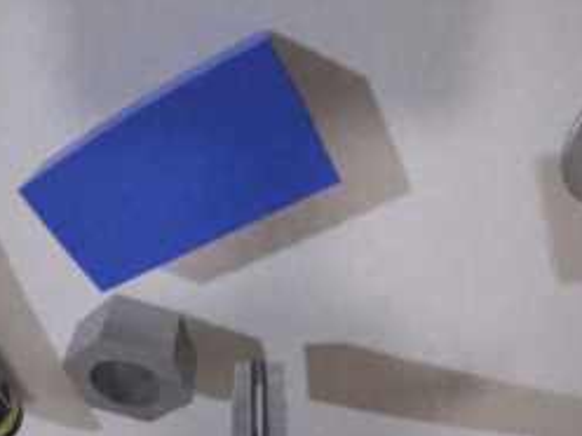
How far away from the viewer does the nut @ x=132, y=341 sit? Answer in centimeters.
I'd estimate 8.0 centimeters.
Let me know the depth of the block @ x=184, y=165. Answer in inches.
The block @ x=184, y=165 sits about 2.4 inches away.
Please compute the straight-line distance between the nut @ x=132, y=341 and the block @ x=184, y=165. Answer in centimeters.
Roughly 4.0 centimeters in a straight line.
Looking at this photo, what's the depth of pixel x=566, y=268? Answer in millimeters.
Pixel x=566, y=268 sits about 95 millimeters away.
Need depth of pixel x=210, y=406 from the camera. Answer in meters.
0.111 meters.
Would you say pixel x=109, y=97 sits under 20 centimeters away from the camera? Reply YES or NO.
YES.
